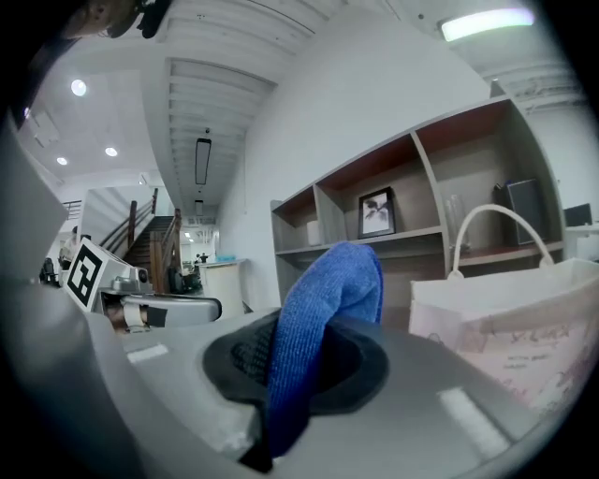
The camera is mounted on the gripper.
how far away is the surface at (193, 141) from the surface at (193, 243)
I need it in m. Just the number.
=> 3.06
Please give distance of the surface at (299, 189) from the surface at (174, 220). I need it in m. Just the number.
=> 4.17
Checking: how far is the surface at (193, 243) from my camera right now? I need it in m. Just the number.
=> 3.65
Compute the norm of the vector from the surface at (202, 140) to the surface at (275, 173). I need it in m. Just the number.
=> 1.34
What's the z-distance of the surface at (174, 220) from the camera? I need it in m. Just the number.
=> 3.09
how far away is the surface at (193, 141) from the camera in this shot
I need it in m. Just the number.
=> 1.61
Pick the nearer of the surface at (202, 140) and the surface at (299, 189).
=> surface at (299, 189)
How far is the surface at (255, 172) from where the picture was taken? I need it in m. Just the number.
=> 1.34
